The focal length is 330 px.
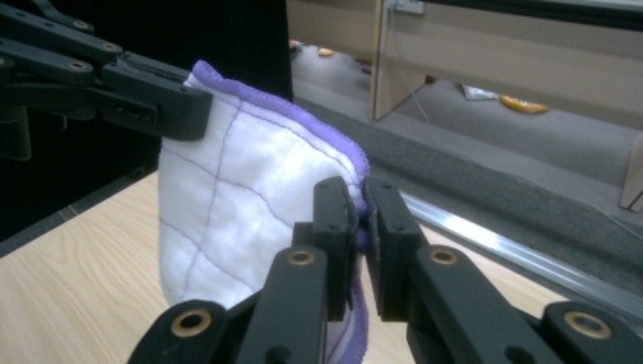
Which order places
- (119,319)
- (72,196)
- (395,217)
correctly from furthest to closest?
1. (72,196)
2. (119,319)
3. (395,217)

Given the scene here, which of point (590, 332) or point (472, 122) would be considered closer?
point (590, 332)

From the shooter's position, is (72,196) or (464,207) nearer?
(72,196)

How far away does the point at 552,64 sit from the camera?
1.21m

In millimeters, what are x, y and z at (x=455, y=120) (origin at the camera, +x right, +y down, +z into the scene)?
(748, -340, 1825)

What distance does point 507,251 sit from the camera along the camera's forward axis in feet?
3.78

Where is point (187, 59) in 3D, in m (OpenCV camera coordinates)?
(-0.484, -0.442, 1.190)

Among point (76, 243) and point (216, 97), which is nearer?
point (216, 97)

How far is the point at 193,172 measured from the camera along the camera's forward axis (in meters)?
0.16

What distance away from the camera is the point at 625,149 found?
1.58 metres

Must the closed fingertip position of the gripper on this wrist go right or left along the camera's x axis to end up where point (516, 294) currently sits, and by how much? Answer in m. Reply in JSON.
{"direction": "right", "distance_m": 0.225}

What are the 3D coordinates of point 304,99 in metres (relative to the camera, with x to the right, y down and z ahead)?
(-0.107, -0.526, 2.102)

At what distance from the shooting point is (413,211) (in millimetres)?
1312

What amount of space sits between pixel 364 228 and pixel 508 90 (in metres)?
1.53

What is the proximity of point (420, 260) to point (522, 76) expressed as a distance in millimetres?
1519

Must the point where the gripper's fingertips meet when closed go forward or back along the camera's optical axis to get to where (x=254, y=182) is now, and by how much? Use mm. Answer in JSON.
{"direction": "forward", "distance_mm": 29}

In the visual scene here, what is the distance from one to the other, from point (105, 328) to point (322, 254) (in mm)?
430

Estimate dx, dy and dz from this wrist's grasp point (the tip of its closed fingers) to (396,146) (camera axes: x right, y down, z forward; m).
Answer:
(0.374, -0.186, 1.558)

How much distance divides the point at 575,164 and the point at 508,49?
665mm

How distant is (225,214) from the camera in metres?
0.15

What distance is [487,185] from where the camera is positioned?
1.42 m

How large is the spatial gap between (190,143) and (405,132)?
1.70 metres

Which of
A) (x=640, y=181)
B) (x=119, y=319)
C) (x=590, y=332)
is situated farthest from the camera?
(x=640, y=181)

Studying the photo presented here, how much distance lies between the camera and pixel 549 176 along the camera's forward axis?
1450 mm

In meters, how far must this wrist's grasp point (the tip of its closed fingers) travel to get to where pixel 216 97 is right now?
0.08

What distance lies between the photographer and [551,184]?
1411mm
